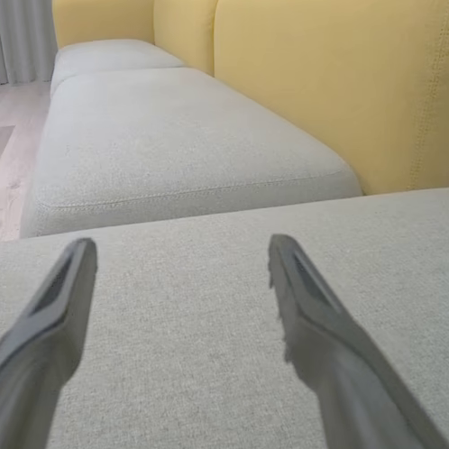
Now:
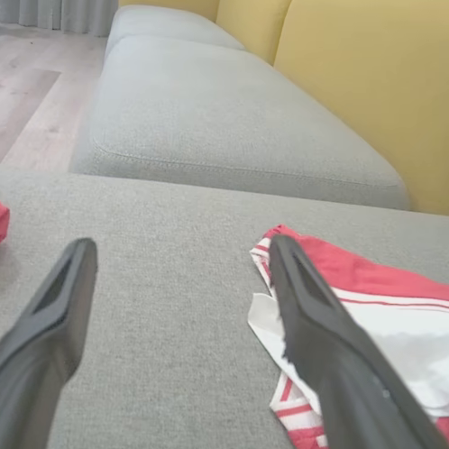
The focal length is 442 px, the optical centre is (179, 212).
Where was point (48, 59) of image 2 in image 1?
[0, 116]
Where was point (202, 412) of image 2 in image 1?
out of view
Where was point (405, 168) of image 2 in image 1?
[349, 150]
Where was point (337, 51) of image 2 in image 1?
[265, 50]
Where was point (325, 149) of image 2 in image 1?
[264, 152]
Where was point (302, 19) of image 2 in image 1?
[229, 25]
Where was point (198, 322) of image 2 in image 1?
[129, 377]
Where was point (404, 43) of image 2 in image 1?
[321, 31]
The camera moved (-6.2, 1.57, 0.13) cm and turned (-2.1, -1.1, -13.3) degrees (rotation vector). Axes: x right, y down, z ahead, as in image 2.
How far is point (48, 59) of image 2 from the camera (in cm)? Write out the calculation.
In image 1: (0, 116)
Lens distortion: small
Without the rotation = (0, 116) rotated by (2.1, 1.1, 13.3) degrees = (37, 62)
Shift in x = 37 − 48 = -11 px
Pixels from centre = 37 − 179 = -142 px
Depth = (focal length × move right − pixels from centre × move ahead) ÷ shift = (442 × (-6.2) − (-142) × 0.13) ÷ (-11) = (-2740.4 − (-18.46)) ÷ (-11) = -2721.94 ÷ (-11) = 247.4 cm
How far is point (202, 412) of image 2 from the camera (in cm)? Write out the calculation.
In image 1: out of view, so can't triangulate
Depth ≈ 23.4 cm
